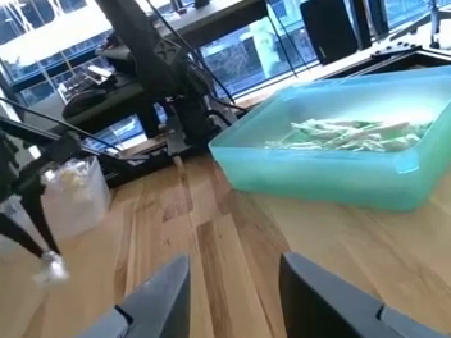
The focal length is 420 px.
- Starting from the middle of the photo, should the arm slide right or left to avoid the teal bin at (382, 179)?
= left
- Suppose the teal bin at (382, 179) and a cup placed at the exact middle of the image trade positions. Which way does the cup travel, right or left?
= right
